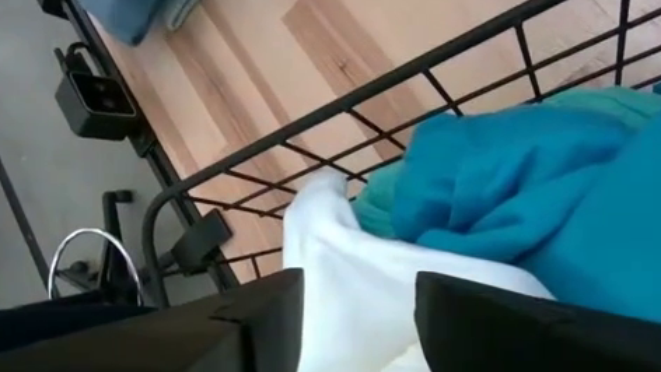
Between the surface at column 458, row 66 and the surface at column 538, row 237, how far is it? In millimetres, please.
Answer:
approximately 162 mm
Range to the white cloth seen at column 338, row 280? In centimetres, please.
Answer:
approximately 14.8 cm
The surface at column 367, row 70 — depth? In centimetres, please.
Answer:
approximately 28.9 cm
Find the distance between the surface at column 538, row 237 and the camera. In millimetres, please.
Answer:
approximately 124 mm
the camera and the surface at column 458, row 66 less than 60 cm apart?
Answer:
yes
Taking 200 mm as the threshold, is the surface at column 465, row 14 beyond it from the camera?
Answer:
yes
